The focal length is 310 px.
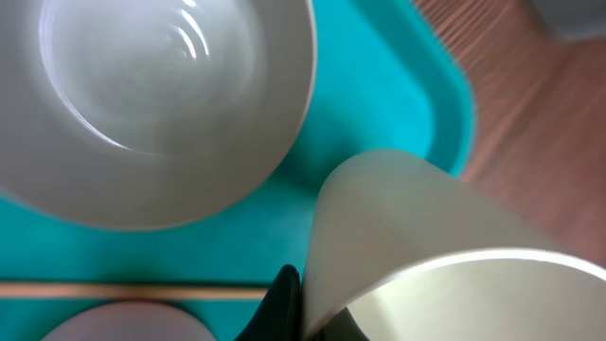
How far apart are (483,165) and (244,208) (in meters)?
0.152

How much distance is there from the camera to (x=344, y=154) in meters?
0.171

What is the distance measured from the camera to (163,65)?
135mm

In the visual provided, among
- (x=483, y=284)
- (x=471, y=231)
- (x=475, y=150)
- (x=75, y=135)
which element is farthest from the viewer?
(x=475, y=150)

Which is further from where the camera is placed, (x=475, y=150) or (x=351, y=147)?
(x=475, y=150)

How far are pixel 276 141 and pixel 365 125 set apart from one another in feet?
0.220

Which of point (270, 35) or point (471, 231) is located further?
point (270, 35)

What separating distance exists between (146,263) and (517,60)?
0.240 meters

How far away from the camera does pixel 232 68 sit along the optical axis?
0.140 metres

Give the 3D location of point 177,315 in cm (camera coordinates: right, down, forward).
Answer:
(-6.8, 7.7, 16.3)

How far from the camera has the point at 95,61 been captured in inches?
5.01

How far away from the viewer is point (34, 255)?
15.0 centimetres

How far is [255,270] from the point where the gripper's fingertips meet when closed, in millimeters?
91

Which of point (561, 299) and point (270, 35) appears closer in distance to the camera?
point (561, 299)

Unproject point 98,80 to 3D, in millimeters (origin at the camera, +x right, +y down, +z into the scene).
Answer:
(-87, -39, 129)

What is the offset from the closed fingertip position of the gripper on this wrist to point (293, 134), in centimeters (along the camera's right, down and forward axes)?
(-0.3, -4.7, 1.6)

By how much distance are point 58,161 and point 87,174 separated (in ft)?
0.033

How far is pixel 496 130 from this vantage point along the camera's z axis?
19.0 cm

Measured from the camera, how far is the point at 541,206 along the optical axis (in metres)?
0.216

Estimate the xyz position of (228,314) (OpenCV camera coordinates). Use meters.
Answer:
(-0.045, 0.085, 0.183)

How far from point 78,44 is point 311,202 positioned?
12.9cm

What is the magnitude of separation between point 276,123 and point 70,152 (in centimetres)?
7.9

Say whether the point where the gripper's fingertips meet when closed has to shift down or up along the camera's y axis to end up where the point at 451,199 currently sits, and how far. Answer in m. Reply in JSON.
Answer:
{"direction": "up", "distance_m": 0.027}

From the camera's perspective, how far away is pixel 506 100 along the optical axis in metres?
0.186

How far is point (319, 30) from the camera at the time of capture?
0.489 ft

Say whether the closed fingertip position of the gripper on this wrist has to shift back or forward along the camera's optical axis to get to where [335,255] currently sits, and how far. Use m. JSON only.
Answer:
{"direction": "back", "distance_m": 0.022}

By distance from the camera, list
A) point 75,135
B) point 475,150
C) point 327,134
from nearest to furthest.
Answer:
point 75,135 < point 327,134 < point 475,150
